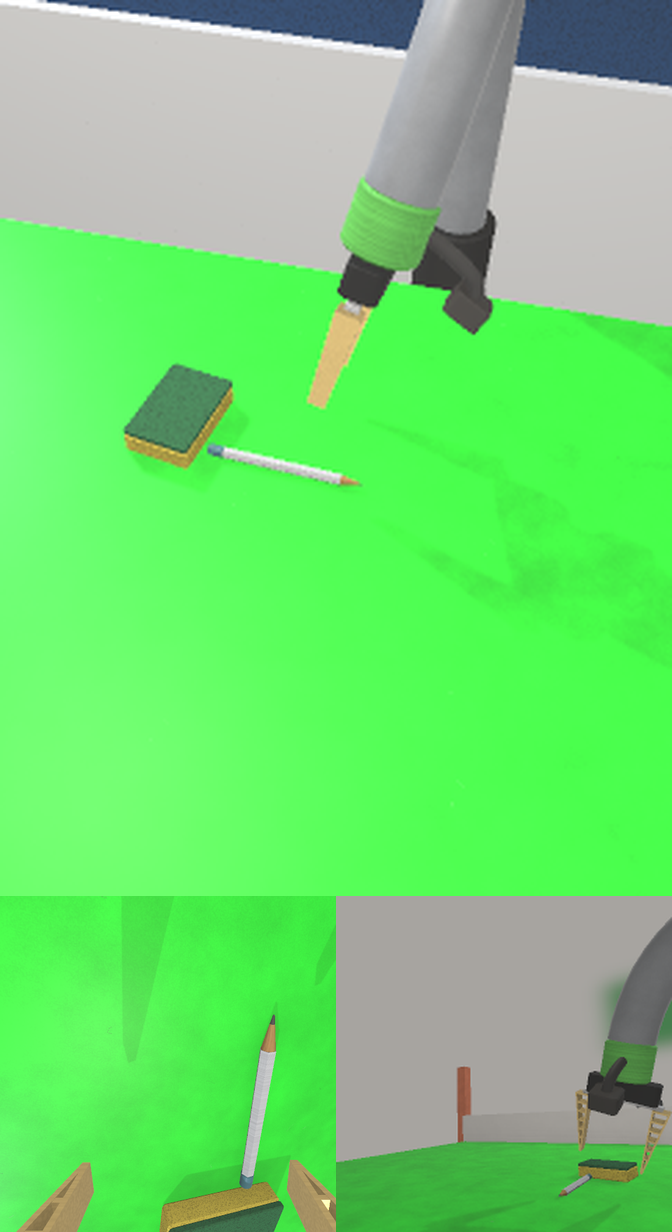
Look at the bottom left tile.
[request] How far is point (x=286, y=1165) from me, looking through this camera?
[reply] 238 millimeters
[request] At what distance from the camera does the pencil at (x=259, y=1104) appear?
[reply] 179 millimeters
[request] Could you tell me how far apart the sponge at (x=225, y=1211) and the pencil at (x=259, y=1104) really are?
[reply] 96 millimeters
